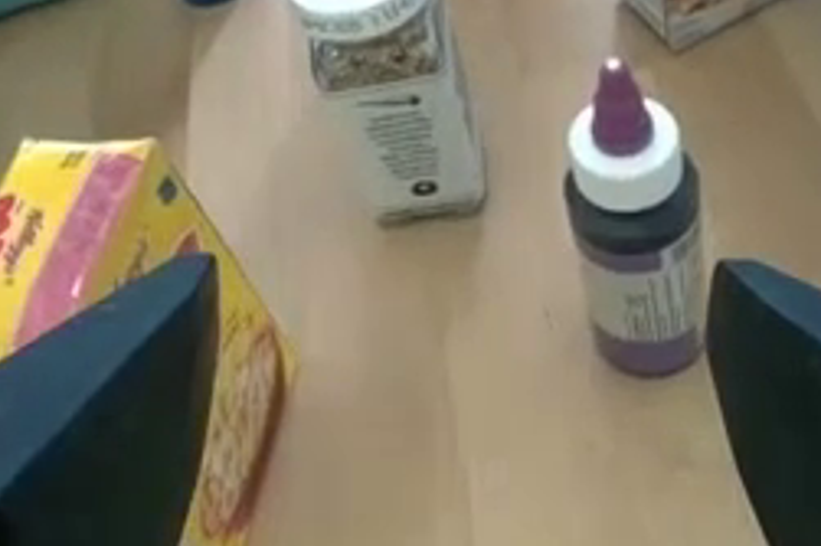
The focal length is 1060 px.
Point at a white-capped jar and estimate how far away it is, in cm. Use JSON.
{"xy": [381, 60], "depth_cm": 32.6}
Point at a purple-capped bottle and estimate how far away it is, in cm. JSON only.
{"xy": [632, 220], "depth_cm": 27.0}
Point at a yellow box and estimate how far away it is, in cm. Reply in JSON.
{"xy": [31, 246], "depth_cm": 25.3}
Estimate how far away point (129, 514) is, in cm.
8.0
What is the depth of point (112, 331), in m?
0.086
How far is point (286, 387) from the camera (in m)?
0.351
